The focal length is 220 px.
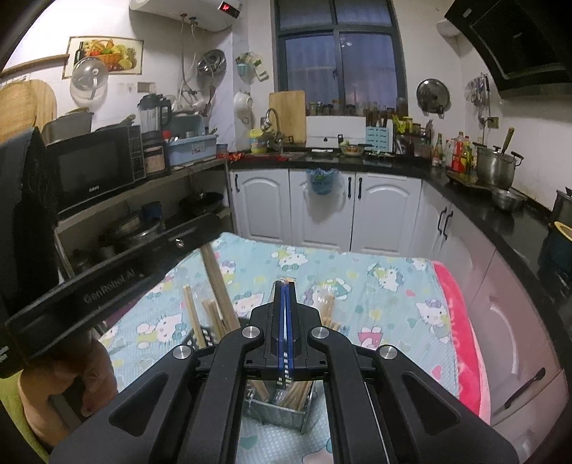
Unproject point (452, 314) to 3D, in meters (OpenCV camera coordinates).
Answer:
(0.376, 0.180, 0.359)

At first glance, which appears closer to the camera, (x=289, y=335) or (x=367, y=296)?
(x=289, y=335)

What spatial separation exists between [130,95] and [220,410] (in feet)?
5.084

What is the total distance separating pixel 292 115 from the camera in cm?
163.8

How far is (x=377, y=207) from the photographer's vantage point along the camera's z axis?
123.6 centimetres

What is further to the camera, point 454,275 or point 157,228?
point 157,228

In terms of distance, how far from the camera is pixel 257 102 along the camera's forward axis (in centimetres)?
169.6

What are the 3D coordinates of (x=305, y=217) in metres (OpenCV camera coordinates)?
(0.137, -0.113, 1.433)

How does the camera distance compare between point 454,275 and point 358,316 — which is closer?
point 358,316

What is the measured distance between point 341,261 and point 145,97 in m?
1.144

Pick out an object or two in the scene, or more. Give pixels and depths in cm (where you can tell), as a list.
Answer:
- black basket (200, 337): 26.3 cm
- clear-and-wire holder (282, 410)

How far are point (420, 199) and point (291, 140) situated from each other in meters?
1.137

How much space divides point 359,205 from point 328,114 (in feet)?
2.968

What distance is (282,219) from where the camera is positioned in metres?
1.491

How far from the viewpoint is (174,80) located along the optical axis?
3.786 ft

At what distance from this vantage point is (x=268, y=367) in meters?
0.065

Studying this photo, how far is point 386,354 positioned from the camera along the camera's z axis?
6.3cm

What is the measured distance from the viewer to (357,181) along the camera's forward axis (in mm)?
1215
